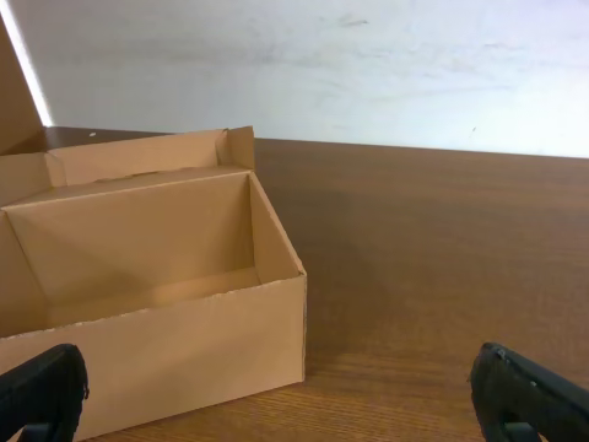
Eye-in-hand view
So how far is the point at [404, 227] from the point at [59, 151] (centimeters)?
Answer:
around 37 cm
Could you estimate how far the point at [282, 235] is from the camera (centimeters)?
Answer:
around 24 cm
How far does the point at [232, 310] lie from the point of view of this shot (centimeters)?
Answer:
around 21 cm
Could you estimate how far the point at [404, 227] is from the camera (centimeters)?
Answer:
around 43 cm
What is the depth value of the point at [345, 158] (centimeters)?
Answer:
around 57 cm
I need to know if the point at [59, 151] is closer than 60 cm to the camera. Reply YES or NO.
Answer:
YES
